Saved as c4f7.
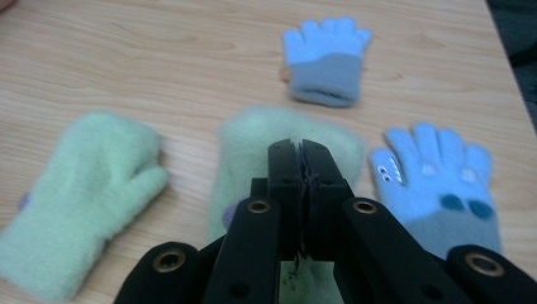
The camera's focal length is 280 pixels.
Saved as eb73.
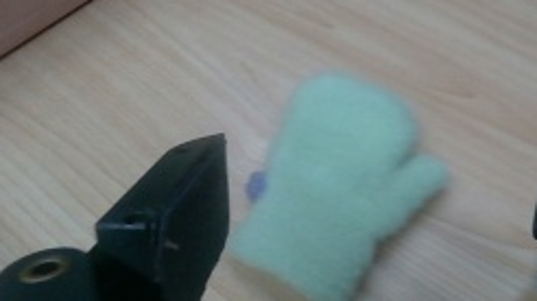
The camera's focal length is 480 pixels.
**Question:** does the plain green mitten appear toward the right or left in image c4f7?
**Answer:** Left

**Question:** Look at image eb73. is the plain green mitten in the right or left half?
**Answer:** Right

